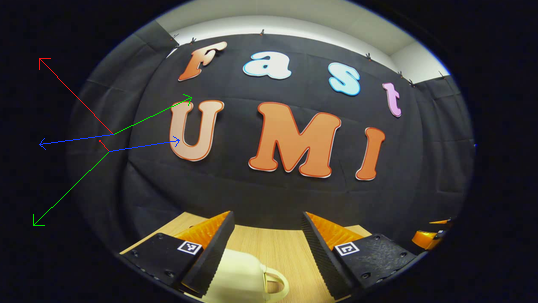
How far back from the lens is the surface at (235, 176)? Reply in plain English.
Looks like 357 mm.
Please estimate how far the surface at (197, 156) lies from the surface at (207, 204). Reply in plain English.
roughly 190 mm
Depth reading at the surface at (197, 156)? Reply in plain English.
The camera is 380 mm from the surface at (197, 156).
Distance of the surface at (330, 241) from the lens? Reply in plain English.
Looks like 81 mm.
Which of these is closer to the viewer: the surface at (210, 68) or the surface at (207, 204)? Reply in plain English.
The surface at (210, 68) is closer.
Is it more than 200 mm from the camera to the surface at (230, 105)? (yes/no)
yes
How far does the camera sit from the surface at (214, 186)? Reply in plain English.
The depth is 375 mm.
